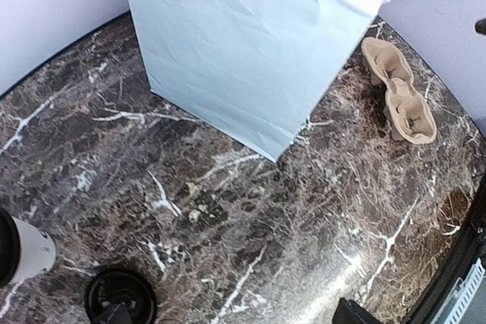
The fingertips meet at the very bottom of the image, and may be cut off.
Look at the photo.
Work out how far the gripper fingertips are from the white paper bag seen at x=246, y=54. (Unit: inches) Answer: 7.9 in
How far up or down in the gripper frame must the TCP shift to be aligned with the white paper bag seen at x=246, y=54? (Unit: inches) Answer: 3.6 in up
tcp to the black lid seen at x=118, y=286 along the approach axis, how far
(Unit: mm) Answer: 153 mm
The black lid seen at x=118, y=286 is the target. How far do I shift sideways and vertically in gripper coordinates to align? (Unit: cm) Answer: 13.4 cm to the left / 15.4 cm down
